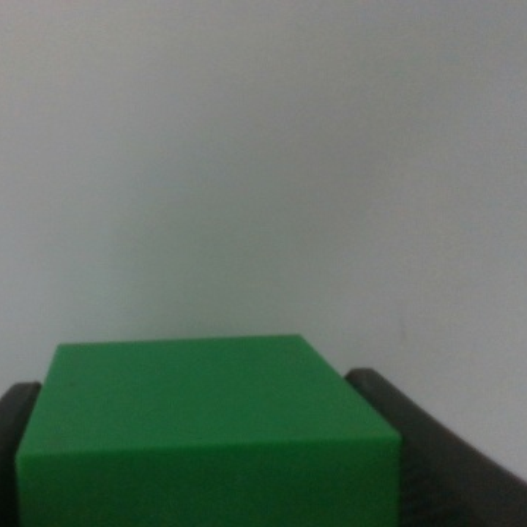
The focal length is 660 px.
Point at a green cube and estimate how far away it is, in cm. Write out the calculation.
Position in the image: (202, 432)
Edges: (27, 431), (394, 431)
Span in the image = 394 - 27 = 367 px
Real span ≈ 5.2 cm
Distance from the camera = focal length * real span / span in the image = 660 * 5.2 / 367 = 9.4 cm
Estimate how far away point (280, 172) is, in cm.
14.8
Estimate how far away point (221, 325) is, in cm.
15.3
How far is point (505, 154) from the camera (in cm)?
15.2
